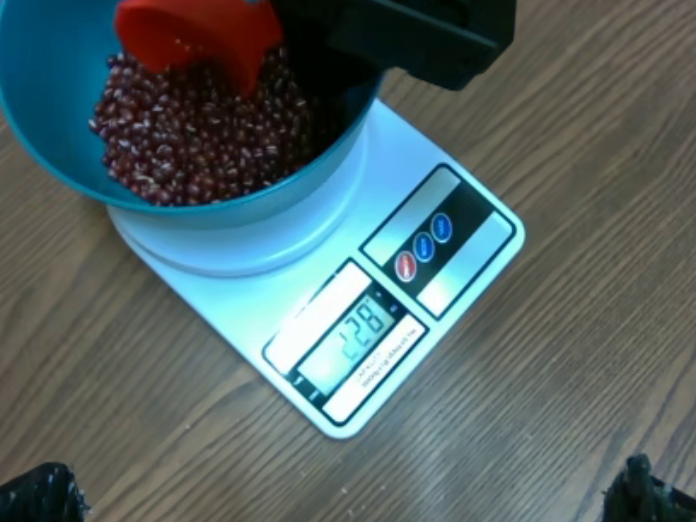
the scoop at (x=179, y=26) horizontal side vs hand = left
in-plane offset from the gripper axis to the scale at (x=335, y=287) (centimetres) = left: 0.8, down: 4.6
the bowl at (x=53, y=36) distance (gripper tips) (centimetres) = 26.3
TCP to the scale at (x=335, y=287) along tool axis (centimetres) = 18.6
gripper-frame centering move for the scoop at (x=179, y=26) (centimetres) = left: 7.5, up: 7.4
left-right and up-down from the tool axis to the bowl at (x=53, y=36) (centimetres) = left: 13.8, up: 7.0
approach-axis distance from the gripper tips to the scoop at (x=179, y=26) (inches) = 7.9
